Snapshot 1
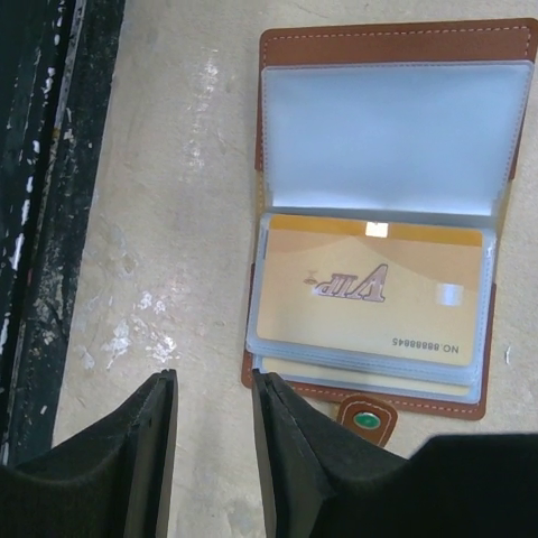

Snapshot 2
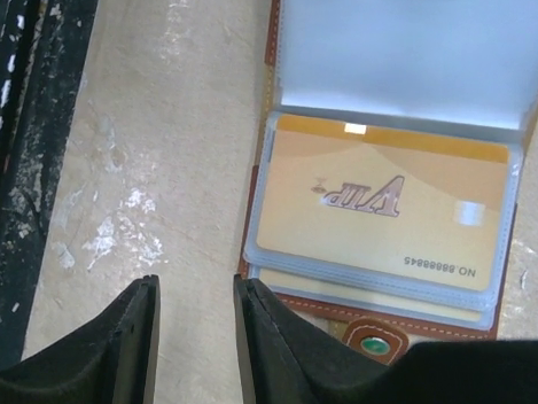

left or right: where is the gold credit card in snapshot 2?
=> right
